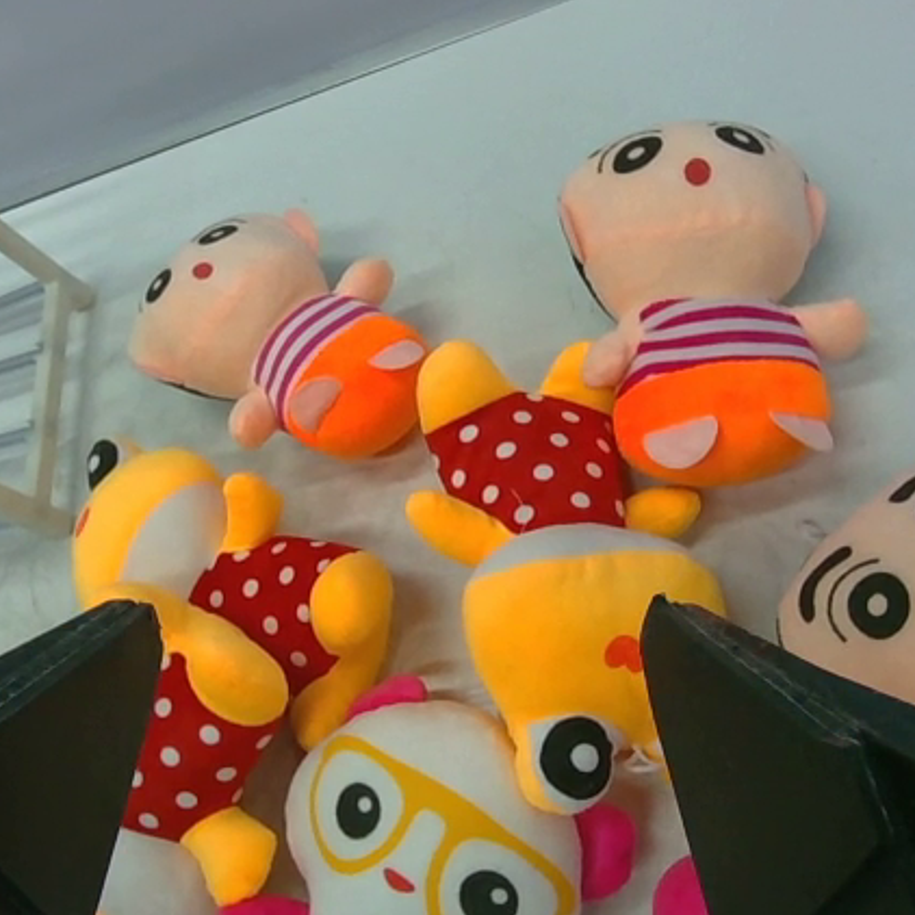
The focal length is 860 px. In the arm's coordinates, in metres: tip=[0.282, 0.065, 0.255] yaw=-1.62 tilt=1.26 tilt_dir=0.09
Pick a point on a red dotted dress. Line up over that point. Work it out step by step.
Red dotted dress: at (532, 460)
Spot straight below the gripper: (590, 720)
Error right in the picture ≈ -0.019 m
Error up in the picture ≈ 0.109 m
Picture right, in the arm's axes = (cos(yaw), sin(yaw)) = (cos(-1.62), sin(-1.62)) = (-0.049, -0.999)
Picture up, in the arm's axes = (-sin(yaw), cos(yaw)) = (0.999, -0.049)
Move = error right * picture right + error up * picture up = -0.019 * (-0.049, -0.999) + 0.109 * (0.999, -0.049) = (0.110, 0.014) m
Goal = tip + move = (0.282, 0.065) + (0.110, 0.014) = (0.392, 0.079) m
Distance to move = sqrt(0.110^2 + 0.014^2) = 0.111 m
Lined up before the move (within 0.02 m)? 0.111 >= 0.02, so no
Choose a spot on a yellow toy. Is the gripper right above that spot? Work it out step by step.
Yellow toy: at (571, 556)
Spot straight below the gripper: (590, 720)
Error right in the picture ≈ -0.001 m
Error up in the picture ≈ 0.057 m
Picture right, in the arm's axes = (cos(yaw), sin(yaw)) = (cos(-1.62), sin(-1.62)) = (-0.049, -0.999)
Picture up, in the arm's axes = (-sin(yaw), cos(yaw)) = (0.999, -0.049)
Move = error right * picture right + error up * picture up = -0.001 * (-0.049, -0.999) + 0.057 * (0.999, -0.049) = (0.057, -0.002) m
Goal = tip + move = (0.282, 0.065) + (0.057, -0.002) = (0.339, 0.063) m
Distance to move = sqrt(0.057^2 + (-0.002)^2) = 0.057 m
Lined up (within 0.02 m)? 0.057 >= 0.02, so no
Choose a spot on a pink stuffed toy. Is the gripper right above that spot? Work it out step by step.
Pink stuffed toy: at (445, 883)
Spot straight below the gripper: (590, 720)
Error right in the picture ≈ -0.053 m
Error up in the picture ≈ -0.055 m
Picture right, in the arm's axes = (cos(yaw), sin(yaw)) = (cos(-1.62), sin(-1.62)) = (-0.049, -0.999)
Picture up, in the arm's axes = (-sin(yaw), cos(yaw)) = (0.999, -0.049)
Move = error right * picture right + error up * picture up = -0.053 * (-0.049, -0.999) + (-0.055) * (0.999, -0.049) = (-0.052, 0.056) m
Goal = tip + move = (0.282, 0.065) + (-0.052, 0.056) = (0.230, 0.121) m
Distance to move = sqrt((-0.052)^2 + 0.056^2) = 0.076 m
Lined up (within 0.02 m)? 0.076 >= 0.02, so no
